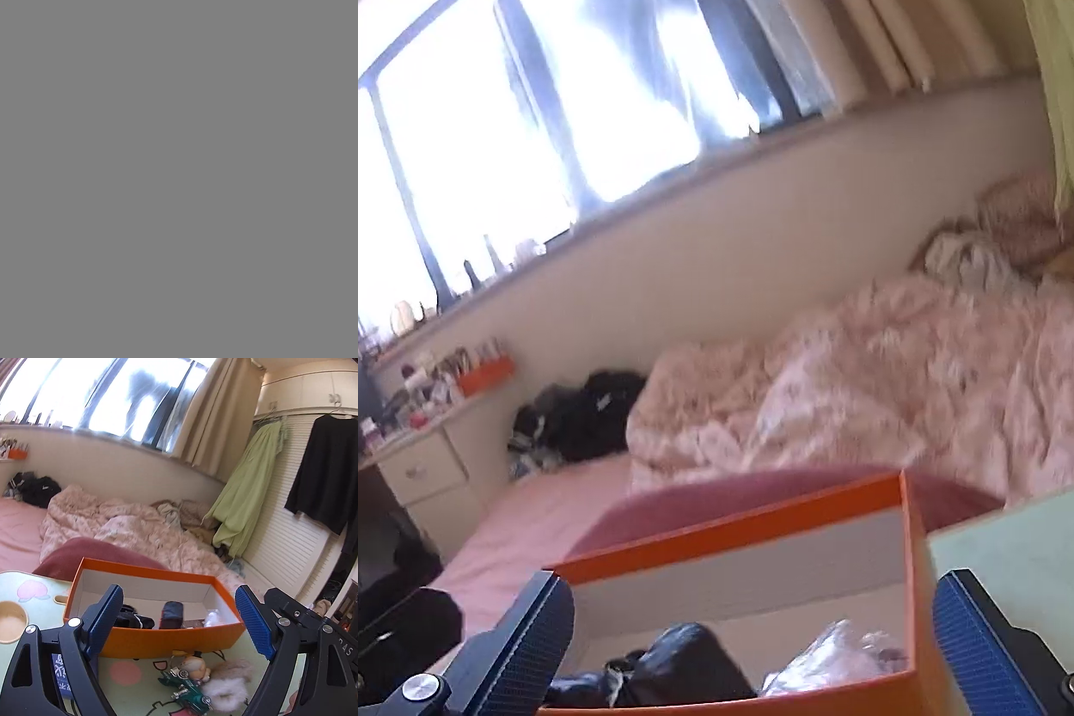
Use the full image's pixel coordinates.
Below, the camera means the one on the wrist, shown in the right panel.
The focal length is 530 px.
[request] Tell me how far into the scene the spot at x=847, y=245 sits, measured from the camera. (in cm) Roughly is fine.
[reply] 133 centimeters
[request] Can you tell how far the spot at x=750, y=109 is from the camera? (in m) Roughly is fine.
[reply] 1.43 meters
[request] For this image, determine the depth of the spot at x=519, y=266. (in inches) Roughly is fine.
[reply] 63 inches
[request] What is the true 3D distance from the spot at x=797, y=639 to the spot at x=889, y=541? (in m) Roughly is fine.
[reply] 0.07 meters
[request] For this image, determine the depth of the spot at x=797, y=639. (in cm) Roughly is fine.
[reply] 25 centimeters
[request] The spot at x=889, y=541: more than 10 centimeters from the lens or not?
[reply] Yes
